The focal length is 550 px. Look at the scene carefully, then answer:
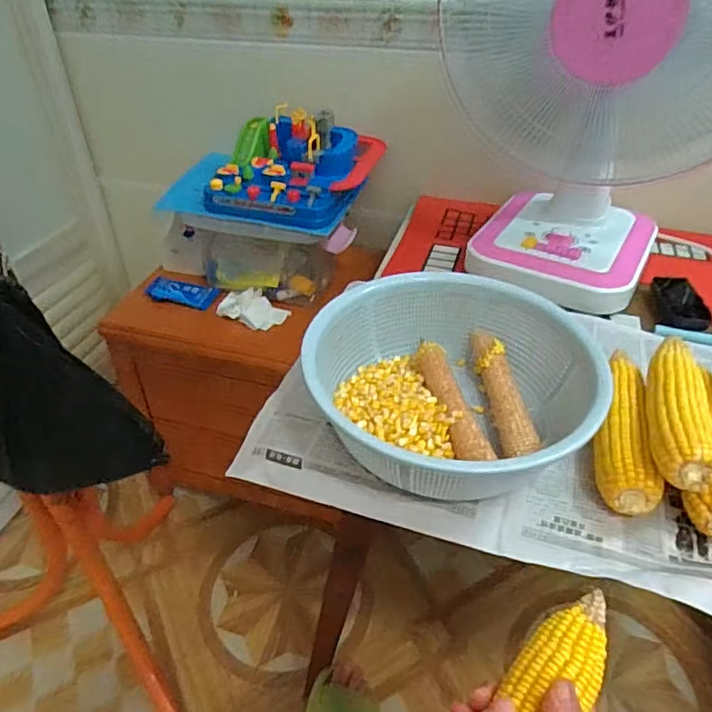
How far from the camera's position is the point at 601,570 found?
467 mm

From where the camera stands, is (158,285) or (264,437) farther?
(158,285)

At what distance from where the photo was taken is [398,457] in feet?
1.561

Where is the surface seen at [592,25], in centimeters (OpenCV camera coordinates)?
(25.3, -35.3, 58.1)

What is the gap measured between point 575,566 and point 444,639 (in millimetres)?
683

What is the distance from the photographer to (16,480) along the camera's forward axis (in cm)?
66.5

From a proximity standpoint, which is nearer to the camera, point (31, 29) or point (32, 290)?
point (31, 29)

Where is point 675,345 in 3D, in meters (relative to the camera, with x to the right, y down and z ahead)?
(0.342, -0.012, 0.593)

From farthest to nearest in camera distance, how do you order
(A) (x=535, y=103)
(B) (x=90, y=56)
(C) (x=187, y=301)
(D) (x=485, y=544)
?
(B) (x=90, y=56), (C) (x=187, y=301), (A) (x=535, y=103), (D) (x=485, y=544)

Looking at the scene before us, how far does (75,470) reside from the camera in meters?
0.684

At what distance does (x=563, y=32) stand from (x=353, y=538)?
69.7cm

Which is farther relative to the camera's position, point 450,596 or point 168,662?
point 450,596

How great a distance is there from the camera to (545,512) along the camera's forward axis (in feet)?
1.704

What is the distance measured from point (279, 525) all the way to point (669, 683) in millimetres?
770

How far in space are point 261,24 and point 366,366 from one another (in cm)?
69.8

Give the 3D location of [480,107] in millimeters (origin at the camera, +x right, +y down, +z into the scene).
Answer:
(172, -343, 753)

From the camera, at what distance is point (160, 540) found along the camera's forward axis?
1.211m

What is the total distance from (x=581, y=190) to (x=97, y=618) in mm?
1149

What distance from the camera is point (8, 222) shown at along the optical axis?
1.108 meters

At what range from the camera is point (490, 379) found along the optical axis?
0.606 m

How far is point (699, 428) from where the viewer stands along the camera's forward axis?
47.9 centimetres

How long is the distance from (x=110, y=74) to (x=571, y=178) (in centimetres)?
96.2

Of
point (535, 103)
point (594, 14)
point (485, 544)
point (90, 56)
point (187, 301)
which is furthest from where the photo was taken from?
point (90, 56)
